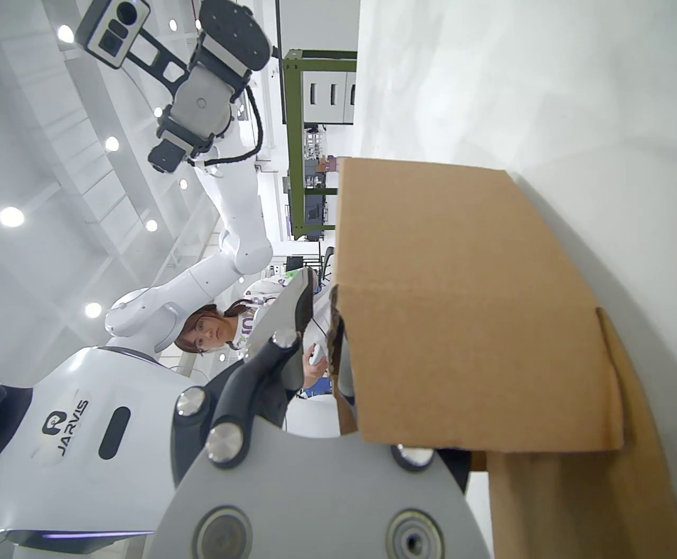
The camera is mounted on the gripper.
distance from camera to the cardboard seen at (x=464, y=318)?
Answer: 0.069 meters
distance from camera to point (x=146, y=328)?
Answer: 0.492 meters
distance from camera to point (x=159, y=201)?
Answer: 4.705 meters
